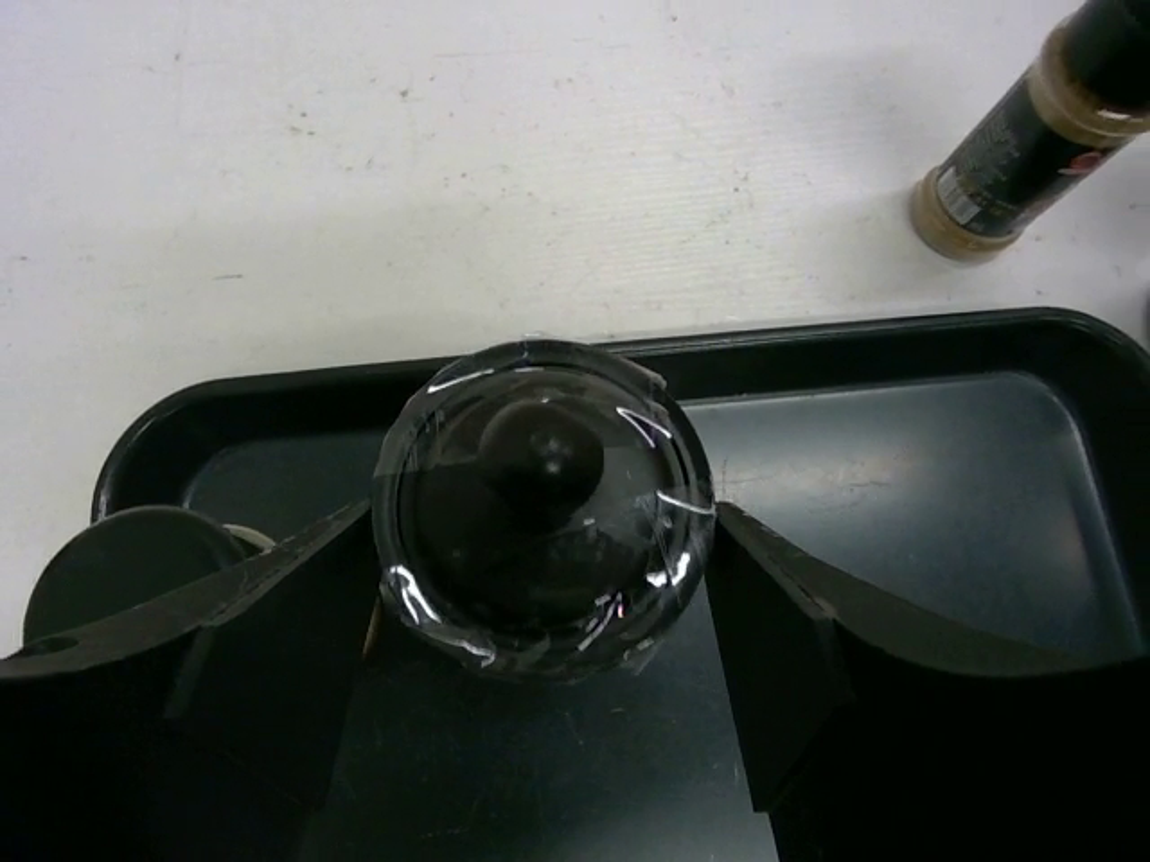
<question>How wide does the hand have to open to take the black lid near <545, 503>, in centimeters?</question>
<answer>6.0 centimeters</answer>
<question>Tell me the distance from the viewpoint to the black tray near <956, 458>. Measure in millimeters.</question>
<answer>241 millimeters</answer>
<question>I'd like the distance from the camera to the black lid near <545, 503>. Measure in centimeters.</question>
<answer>9.4 centimeters</answer>
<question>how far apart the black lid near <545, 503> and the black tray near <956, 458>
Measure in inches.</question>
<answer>8.0 inches</answer>
